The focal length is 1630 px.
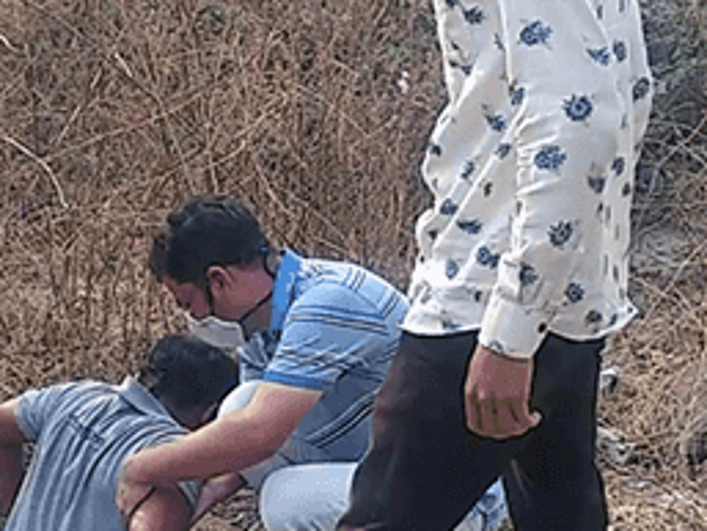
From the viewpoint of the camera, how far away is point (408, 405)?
2208 millimetres

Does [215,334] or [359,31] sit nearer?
[215,334]

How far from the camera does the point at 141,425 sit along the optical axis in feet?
11.6

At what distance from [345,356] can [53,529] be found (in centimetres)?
91

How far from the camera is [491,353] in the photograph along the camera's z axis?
6.73ft

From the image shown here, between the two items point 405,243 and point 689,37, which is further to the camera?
point 689,37

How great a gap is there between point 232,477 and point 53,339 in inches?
46.0

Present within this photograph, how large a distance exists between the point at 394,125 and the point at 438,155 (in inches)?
117

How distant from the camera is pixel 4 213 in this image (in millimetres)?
4847

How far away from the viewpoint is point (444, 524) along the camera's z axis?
2291 mm

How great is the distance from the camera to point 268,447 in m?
2.94

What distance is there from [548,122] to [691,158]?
4529 millimetres

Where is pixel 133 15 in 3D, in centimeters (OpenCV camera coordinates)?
(-70, -80, 521)

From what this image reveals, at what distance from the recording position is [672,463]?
4.45m

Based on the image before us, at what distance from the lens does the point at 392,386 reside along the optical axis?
7.35 ft

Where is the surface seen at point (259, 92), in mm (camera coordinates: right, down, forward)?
(-285, -527, 4974)

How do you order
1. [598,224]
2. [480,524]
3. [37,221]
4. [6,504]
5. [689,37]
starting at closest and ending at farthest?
[598,224], [480,524], [6,504], [37,221], [689,37]

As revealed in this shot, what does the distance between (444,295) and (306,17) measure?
11.5 ft

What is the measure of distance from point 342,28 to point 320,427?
7.62 feet

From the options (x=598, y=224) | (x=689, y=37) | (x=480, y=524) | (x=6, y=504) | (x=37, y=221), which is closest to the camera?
(x=598, y=224)

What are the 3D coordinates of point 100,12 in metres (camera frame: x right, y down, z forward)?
(-0.85, -0.85, 5.47)

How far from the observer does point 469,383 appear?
6.84 feet

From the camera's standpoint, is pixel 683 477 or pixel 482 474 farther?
pixel 683 477
